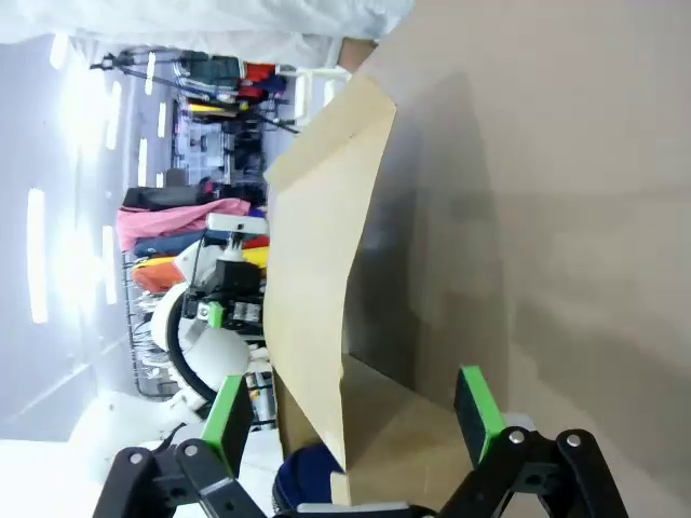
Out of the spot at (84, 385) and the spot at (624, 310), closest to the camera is the spot at (624, 310).
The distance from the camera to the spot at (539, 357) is 15 centimetres.
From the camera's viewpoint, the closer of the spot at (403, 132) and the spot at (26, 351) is the spot at (403, 132).
